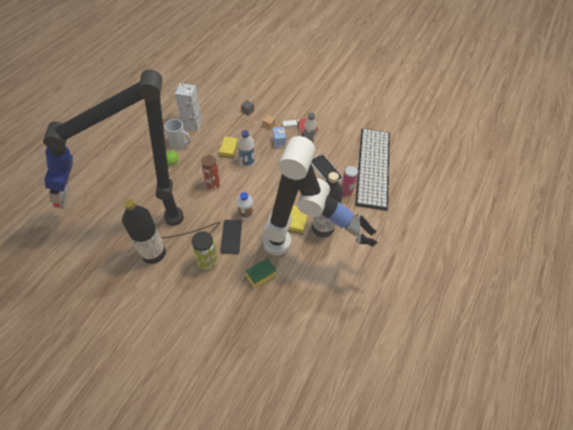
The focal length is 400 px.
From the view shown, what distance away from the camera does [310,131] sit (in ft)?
5.62

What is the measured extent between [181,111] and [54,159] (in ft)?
2.16

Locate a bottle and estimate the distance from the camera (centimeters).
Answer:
(143,232), 127.2 centimeters

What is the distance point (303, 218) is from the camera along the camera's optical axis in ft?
5.02

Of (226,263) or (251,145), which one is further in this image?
(251,145)

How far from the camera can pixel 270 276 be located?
140.5 cm

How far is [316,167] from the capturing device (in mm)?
1707

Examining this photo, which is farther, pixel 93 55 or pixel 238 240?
pixel 93 55

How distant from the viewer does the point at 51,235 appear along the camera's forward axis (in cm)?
148.9

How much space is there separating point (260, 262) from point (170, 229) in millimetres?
365

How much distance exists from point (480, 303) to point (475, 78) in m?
1.27

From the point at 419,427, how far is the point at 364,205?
783 mm

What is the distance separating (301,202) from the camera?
1.17m

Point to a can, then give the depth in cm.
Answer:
(349, 180), 154.6 cm

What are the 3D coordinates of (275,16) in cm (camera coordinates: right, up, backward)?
(-6.5, 115.3, -234.9)

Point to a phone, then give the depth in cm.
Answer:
[324, 167], 170.8 cm

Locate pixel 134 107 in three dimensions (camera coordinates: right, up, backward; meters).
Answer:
(-0.706, 0.498, -1.881)

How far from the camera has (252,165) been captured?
170.0 cm

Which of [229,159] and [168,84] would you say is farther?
[168,84]

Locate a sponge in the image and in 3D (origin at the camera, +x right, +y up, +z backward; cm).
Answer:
[260,272], at (-8.8, -19.9, -139.1)

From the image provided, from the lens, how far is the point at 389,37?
2273 mm
